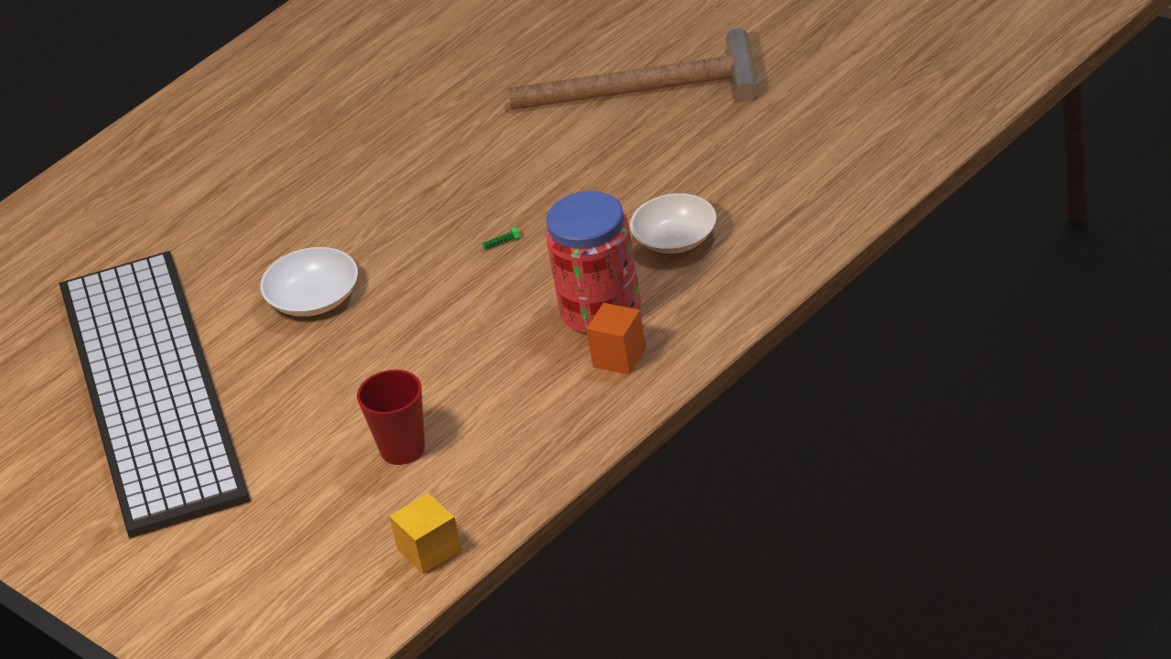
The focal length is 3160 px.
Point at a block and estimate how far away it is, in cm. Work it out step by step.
Pixel: (425, 533)
Edge pixels: (408, 504), (443, 561)
Size in the image = sqrt((443 - 408)^2 + (561 - 504)^2) = 67 px
Real size ≈ 6.7 cm
Distance = focal length * real size / size in the image = 3160 * 6.7 / 67 = 316.0 cm
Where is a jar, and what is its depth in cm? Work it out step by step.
Pixel: (590, 256)
Edge pixels: (580, 191), (600, 306)
Size in the image = sqrt((600 - 580)^2 + (306 - 191)^2) = 117 px
Real size ≈ 12.3 cm
Distance = focal length * real size / size in the image = 3160 * 12.3 / 117 = 332.2 cm
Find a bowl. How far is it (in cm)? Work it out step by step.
Pixel: (309, 281)
Edge pixels: (261, 281), (355, 281)
Size in the image = 355 - 261 = 94 px
Real size ≈ 10.5 cm
Distance = focal length * real size / size in the image = 3160 * 10.5 / 94 = 353.0 cm
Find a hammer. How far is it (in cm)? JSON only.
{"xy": [650, 78], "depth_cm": 370.1}
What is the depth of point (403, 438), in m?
3.26
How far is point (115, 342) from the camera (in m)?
3.47
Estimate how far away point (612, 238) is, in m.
3.33
